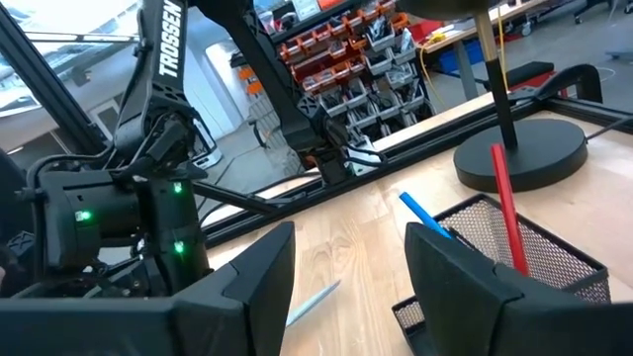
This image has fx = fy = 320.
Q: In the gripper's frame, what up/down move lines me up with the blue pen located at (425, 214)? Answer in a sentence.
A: Move the gripper 0.051 m down.
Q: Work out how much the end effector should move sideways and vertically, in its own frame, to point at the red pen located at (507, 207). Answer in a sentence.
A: Go 0.116 m right and 0.036 m down.
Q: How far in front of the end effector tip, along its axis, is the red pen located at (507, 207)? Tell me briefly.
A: Roughly 0.096 m ahead of the tips.
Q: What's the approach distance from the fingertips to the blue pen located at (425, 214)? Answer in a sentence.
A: That'd be 0.116 m.
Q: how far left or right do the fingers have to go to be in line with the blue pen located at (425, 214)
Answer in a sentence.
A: My estimate is 0.069 m right.
